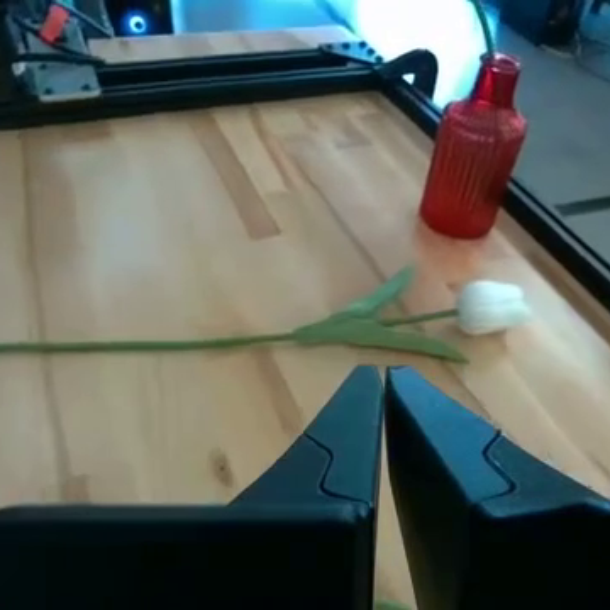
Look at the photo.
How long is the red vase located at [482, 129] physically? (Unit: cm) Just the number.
12.7
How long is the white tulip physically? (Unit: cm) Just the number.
4.3
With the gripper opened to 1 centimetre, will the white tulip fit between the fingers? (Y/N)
N
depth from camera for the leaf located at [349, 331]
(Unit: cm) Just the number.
33.2
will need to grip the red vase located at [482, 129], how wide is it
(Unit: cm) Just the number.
5.5
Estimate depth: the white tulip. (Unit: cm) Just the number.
33.2
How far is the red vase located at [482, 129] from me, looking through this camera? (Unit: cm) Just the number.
36.1
